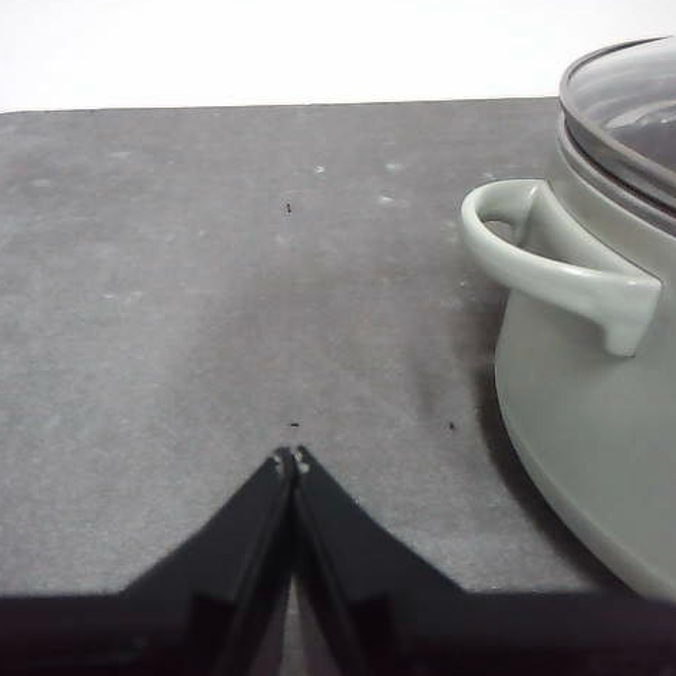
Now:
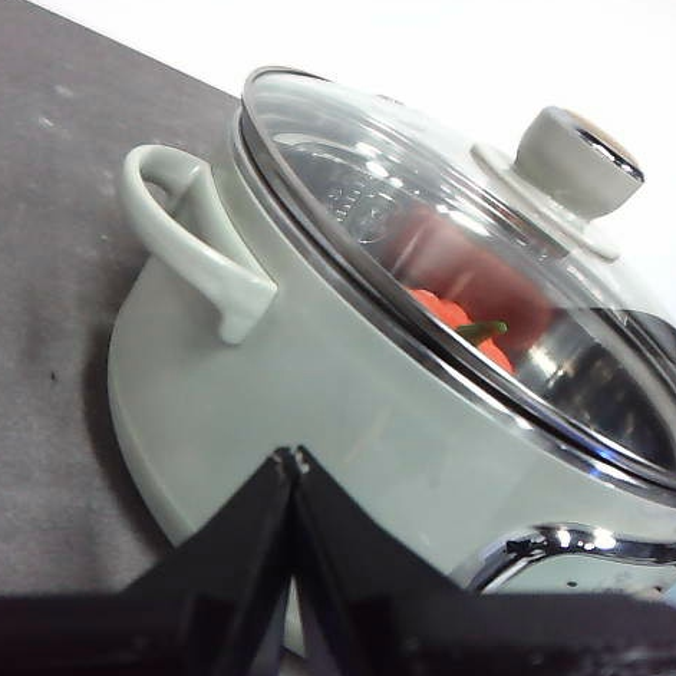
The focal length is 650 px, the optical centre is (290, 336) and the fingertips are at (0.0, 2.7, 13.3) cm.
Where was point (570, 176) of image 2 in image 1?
out of view
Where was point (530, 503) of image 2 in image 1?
out of view
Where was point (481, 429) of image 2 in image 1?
out of view
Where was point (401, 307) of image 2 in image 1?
out of view
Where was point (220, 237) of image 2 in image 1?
[578, 250]
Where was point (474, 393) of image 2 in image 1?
out of view
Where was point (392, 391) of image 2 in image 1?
out of view
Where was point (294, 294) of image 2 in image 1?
out of view
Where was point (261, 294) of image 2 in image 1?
[644, 295]
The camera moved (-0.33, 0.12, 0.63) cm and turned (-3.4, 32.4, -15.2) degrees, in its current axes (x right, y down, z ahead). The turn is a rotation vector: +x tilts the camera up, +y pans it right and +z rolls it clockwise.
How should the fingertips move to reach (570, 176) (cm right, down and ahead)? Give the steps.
Same point in image 1: out of view, so can't triangulate
Depth ≈ 24.5 cm
Right of the camera = (x - centre x) × depth / focal length = (570 - 290) × 24.5 / 650 = 10.6 cm
Down from the camera = (y - centre y) × depth / focal length = (176 - 336) × 24.5 / 650 = -6.0 cm
From the fingertips = (right, down, depth) - fingertips = (10.6, -6.0, 24.5) - (0.0, 2.7, 13.3) = (10.6, -8.7, 11.2) cm
Would the fingertips close on that exact spot? no
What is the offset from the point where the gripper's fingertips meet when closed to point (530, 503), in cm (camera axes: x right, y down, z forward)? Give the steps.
Same point in image 1: out of view, so can't triangulate
Depth ≈ 18.3 cm
Right of the camera = (x - centre x) × depth / focal length = (530 - 290) × 18.3 / 650 = 6.8 cm
Down from the camera = (y - centre y) × depth / focal length = (503 - 336) × 18.3 / 650 = 4.7 cm
From the fingertips = (right, down, depth) - fingertips = (6.8, 4.7, 18.3) - (0.0, 2.7, 13.3) = (6.8, 2.0, 5.0) cm
Would the fingertips close on that exact spot? no
